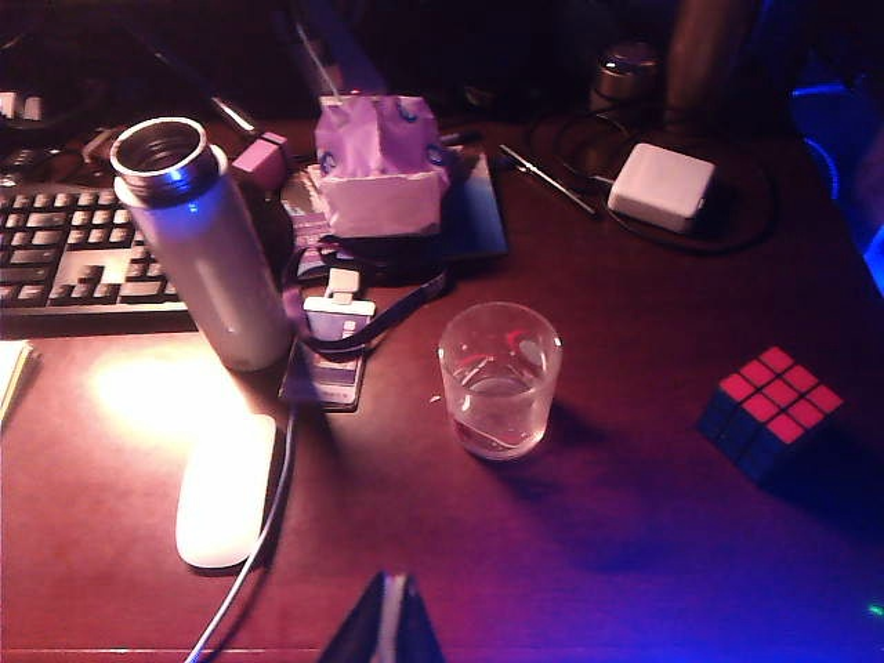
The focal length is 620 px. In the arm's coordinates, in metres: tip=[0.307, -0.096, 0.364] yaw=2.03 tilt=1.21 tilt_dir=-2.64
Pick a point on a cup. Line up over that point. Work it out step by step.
Cup: at (499, 346)
Going straight down, the gripper lands: below the picture
Offset right in the picture ≈ 0.016 m
Offset up in the picture ≈ 0.259 m
Picture right, in the arm's axes = (cos(yaw), sin(yaw)) = (cos(2.03), sin(2.03)) = (-0.443, 0.896)
Picture up, in the arm's axes = (-sin(yaw), cos(yaw)) = (-0.896, -0.443)
Move = offset right × picture right + offset up × picture up = 0.016 × (-0.443, 0.896) + 0.259 × (-0.896, -0.443) = (-0.239, -0.100) m
Goal = tip + move = (0.307, -0.096) + (-0.239, -0.100) = (0.068, -0.196) m
Length of the move = √((-0.239)² + (-0.100)²) = 0.259 m
Lined up already (within 0.02 m)? 0.259 ≥ 0.02, so no
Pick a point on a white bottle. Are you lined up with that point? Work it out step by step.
White bottle: at (173, 183)
Going straight down, the gripper lands: below the picture
Offset right in the picture ≈ -0.170 m
Offset up in the picture ≈ 0.274 m
Picture right, in the arm's axes = (cos(yaw), sin(yaw)) = (cos(2.03), sin(2.03)) = (-0.443, 0.896)
Picture up, in the arm's axes = (-sin(yaw), cos(yaw)) = (-0.896, -0.443)
Move = offset right × picture right + offset up × picture up = -0.170 × (-0.443, 0.896) + 0.274 × (-0.896, -0.443) = (-0.170, -0.274) m
Goal = tip + move = (0.307, -0.096) + (-0.170, -0.274) = (0.137, -0.370) m
Length of the move = √((-0.170)² + (-0.274)²) = 0.322 m
Lined up (within 0.02 m)? 0.322 ≥ 0.02, so no
